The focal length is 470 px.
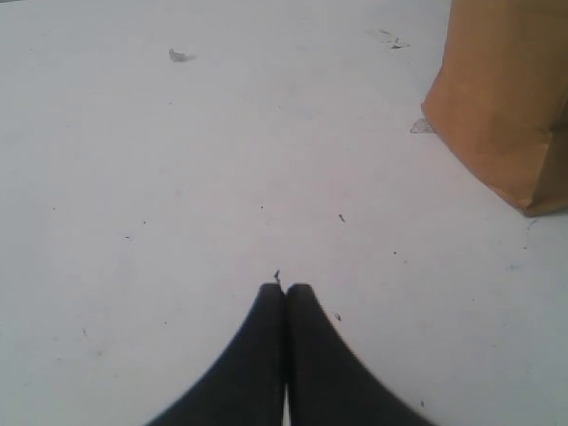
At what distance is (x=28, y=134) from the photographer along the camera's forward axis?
0.404 m

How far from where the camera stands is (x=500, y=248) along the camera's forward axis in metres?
0.305

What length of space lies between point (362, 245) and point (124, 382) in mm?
160

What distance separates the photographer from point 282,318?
98mm

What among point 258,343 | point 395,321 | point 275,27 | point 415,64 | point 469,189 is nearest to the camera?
point 258,343

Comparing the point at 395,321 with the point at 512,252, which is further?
the point at 512,252

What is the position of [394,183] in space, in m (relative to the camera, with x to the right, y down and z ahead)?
(0.082, -0.022, 0.348)

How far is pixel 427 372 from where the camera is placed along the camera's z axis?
9.78 inches

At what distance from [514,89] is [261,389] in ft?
0.880

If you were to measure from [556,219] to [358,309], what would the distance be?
0.155m

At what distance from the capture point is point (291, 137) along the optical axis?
15.35 inches

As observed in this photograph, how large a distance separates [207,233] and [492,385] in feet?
0.615

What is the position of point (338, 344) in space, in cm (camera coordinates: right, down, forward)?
(1.0, 2.4, 8.8)

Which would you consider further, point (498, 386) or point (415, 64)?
point (415, 64)

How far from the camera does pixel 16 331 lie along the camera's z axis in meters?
0.272

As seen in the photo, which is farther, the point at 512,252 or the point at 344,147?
the point at 344,147

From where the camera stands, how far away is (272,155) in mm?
375

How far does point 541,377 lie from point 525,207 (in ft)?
0.382

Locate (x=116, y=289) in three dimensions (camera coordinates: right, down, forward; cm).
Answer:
(-10.2, 4.6, 29.0)

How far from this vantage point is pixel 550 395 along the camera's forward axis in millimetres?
238

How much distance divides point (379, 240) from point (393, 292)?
0.040 meters

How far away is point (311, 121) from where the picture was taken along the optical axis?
0.405 m

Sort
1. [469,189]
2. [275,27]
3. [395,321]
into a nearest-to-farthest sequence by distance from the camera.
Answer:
[395,321]
[469,189]
[275,27]
